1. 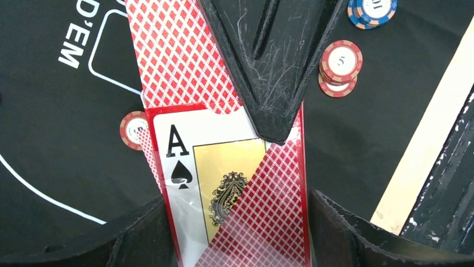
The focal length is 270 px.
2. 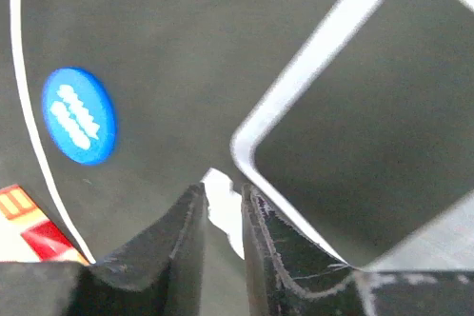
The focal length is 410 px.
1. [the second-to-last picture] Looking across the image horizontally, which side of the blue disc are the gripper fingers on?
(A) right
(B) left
B
